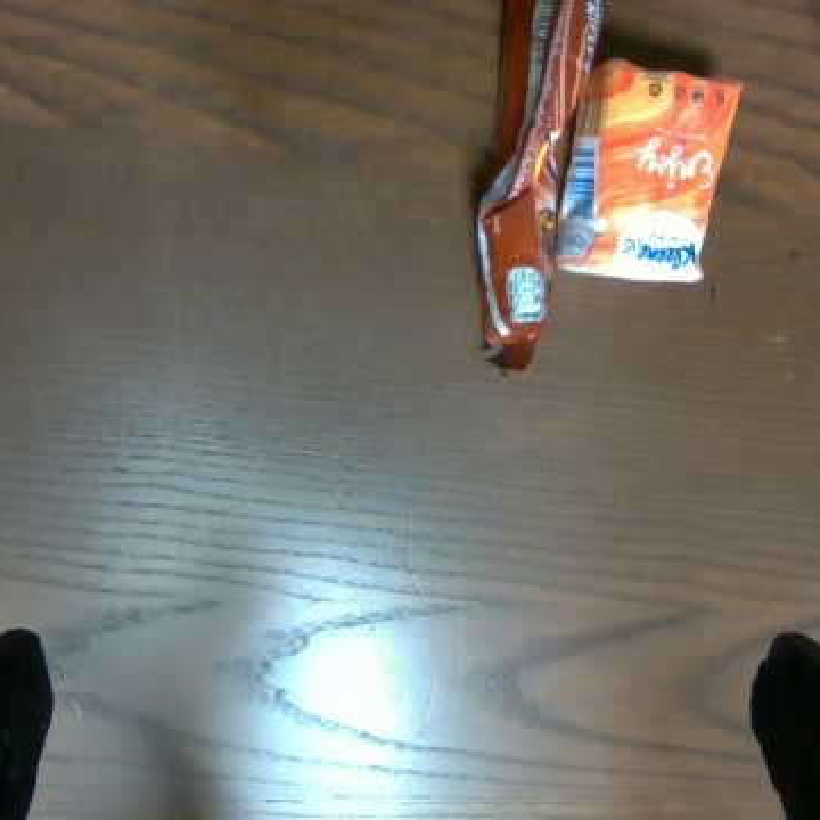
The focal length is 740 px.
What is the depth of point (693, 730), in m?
0.357
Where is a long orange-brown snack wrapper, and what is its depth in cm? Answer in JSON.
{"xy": [527, 158], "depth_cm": 25.2}
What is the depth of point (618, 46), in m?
0.280
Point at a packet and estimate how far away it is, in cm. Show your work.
Location: (654, 121)
Opposite edges: (625, 277), (664, 74)
Size in pixels = sqrt((664 - 625)^2 + (277 - 74)^2) = 207 px
Real size: about 7.0 cm
Depth = focal length * real size / size in pixels = 740 * 7.0 / 207 = 25.0 cm
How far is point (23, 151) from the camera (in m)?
0.261
